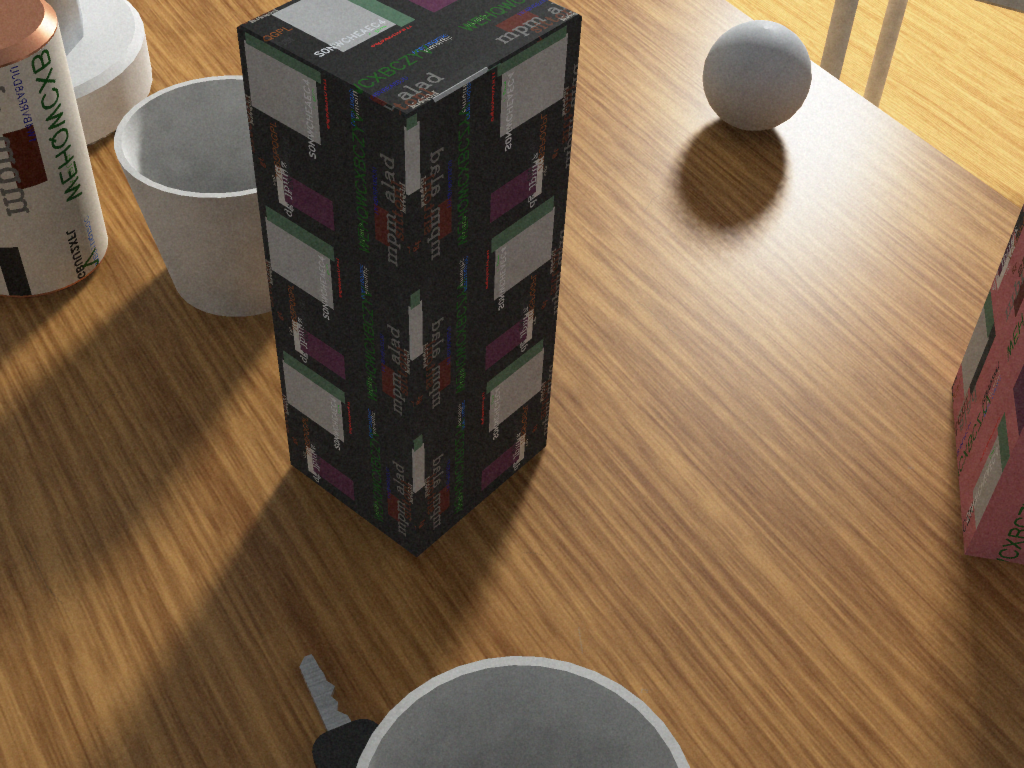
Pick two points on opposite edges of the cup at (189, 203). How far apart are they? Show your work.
True span ≈ 10.0 cm
Endpoints: (175, 85), (203, 310)
Span in the image = √((203 - 175)² + (310 - 85)²) = 227 px
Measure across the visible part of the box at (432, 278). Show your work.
True span ≈ 10.2 cm
Endpoints: (268, 278), (559, 278)
Span in the image = 559 - 268 = 291 px
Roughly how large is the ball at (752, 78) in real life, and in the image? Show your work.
True span ≈ 5.5 cm
Endpoints: (717, 114), (796, 35)
Span in the image = √((796 - 717)² + (114 - 35)²) = 112 px
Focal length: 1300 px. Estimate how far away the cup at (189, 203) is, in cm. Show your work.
Depth = focal length · true span / span in the image = 1300 · 10.0 / 227 = 57.3 cm
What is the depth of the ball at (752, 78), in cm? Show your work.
Depth = focal length · true span / span in the image = 1300 · 5.5 / 112 = 63.8 cm
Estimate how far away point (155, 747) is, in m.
0.429
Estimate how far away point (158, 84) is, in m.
0.710
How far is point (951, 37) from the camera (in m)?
2.303
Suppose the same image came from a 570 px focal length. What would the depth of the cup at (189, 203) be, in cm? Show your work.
Depth = focal length · true span / span in the image = 570 · 10.0 / 227 = 25.1 cm
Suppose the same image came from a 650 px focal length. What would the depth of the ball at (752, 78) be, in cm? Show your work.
Depth = focal length · true span / span in the image = 650 · 5.5 / 112 = 31.9 cm
